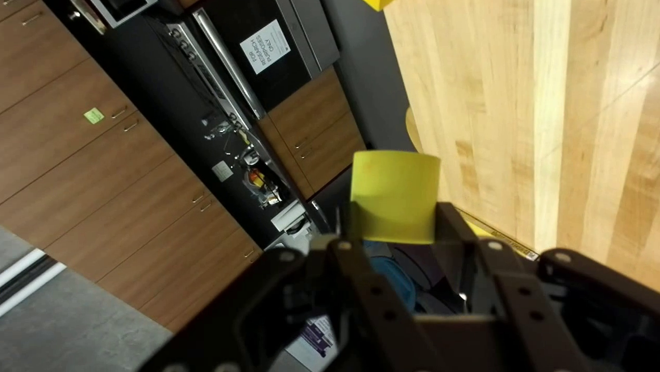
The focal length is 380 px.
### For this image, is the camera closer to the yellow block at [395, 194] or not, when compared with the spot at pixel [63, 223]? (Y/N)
Y

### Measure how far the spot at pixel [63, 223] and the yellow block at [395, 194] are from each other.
2.705 m

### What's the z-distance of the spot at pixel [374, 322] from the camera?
0.084 m

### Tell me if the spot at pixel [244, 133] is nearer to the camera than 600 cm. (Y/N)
Y

